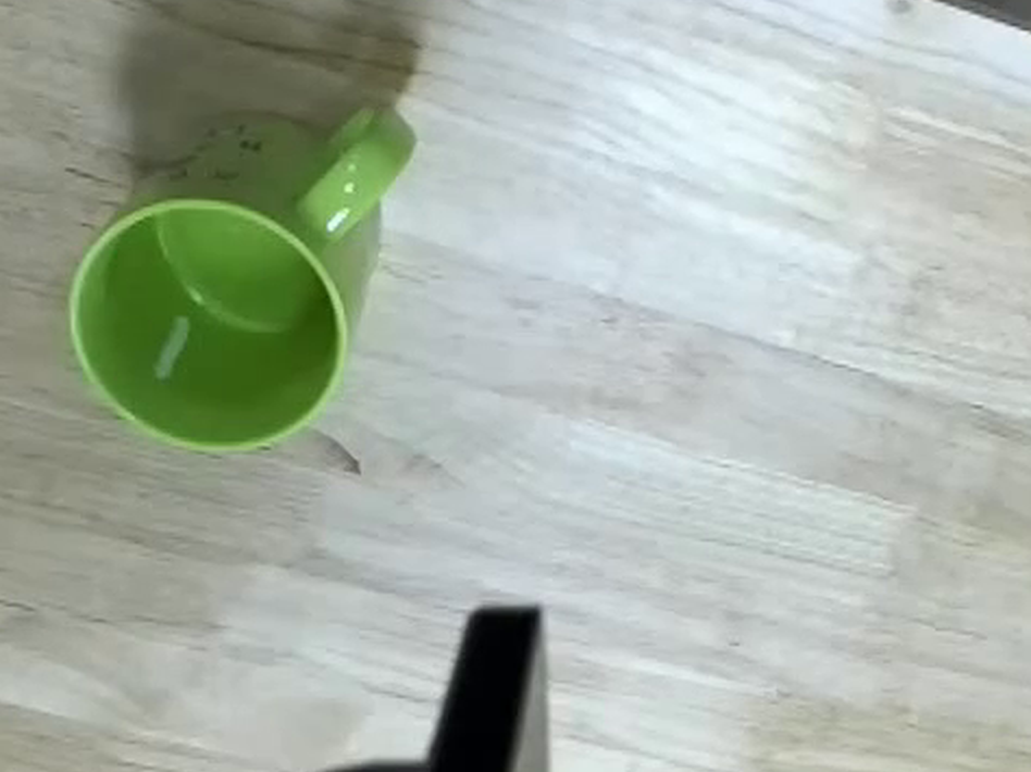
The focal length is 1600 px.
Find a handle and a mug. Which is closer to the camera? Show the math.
Handle: pixel (370, 148), depth: about 49.9 cm
Mug: pixel (214, 305), depth: about 58.0 cm
Comparison: 49.9 < 58.0
Answer: handle
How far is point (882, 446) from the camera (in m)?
0.64
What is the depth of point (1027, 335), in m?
0.61
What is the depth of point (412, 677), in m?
0.68
